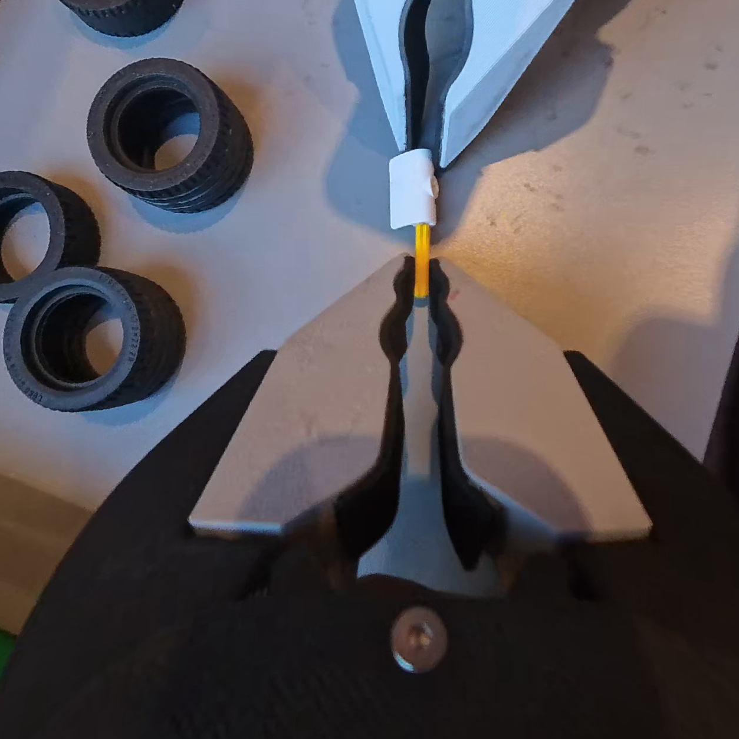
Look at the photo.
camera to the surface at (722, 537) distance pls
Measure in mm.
Approximately 61 millimetres.
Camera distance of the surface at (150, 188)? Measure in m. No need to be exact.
0.14 metres, roughly.
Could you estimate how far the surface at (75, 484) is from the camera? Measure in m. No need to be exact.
The surface at (75, 484) sits about 0.17 metres away.
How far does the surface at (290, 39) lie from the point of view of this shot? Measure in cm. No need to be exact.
Around 15 centimetres.
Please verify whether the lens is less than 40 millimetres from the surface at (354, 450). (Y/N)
N
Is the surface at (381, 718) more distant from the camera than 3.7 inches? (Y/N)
N
